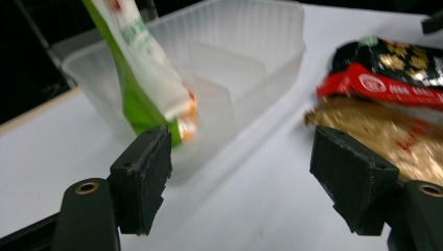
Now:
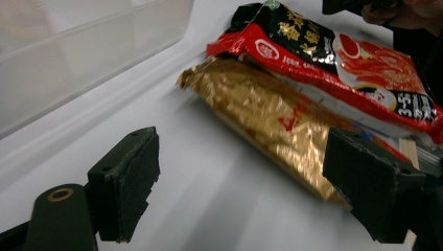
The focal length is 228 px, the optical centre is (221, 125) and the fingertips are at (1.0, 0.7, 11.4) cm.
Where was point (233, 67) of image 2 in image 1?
[344, 104]
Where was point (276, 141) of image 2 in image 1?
[396, 159]
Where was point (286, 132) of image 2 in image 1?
[404, 151]
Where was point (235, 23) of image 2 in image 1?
[336, 64]
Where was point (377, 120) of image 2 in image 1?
out of view
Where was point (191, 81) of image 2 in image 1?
[313, 119]
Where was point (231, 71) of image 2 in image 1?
[343, 107]
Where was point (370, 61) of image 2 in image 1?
out of view
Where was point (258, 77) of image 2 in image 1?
[368, 109]
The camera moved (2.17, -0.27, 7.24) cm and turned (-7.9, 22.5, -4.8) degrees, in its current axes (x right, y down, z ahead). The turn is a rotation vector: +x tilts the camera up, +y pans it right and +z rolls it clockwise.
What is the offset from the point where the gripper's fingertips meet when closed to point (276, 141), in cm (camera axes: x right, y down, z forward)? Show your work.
In image 1: (396, 159)
Lens distortion: small
Corrected for the turn = (396, 159) rotated by (7.9, -22.5, 4.8) degrees = (279, 132)
Parallax in y = 132 - 141 = -9 px, too small to triangulate
Depth by eye ≈ 14.9 cm
Right of the camera = (x - centre x) * depth / focal length = (276 - 221) * 14.9 / 228 = 3.6 cm
Down from the camera = (y - centre y) * depth / focal length = (141 - 125) * 14.9 / 228 = 1.0 cm
From the fingertips = (right, down, depth) - fingertips = (3.6, 1.0, 14.9) - (1.0, 0.7, 11.4) = (2.6, 0.3, 3.5) cm
Between the fingers? no
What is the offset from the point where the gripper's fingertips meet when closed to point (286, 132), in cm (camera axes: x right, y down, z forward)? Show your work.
In image 1: (404, 151)
Lens distortion: small
Corrected for the turn = (404, 151) rotated by (7.9, -22.5, 4.8) degrees = (286, 126)
Parallax in y = 126 - 132 = -6 px, too small to triangulate
Depth by eye ≈ 15.5 cm
Right of the camera = (x - centre x) * depth / focal length = (286 - 221) * 15.5 / 228 = 4.4 cm
Down from the camera = (y - centre y) * depth / focal length = (132 - 125) * 15.5 / 228 = 0.5 cm
From the fingertips = (right, down, depth) - fingertips = (4.4, 0.5, 15.5) - (1.0, 0.7, 11.4) = (3.4, -0.2, 4.1) cm
Between the fingers? no
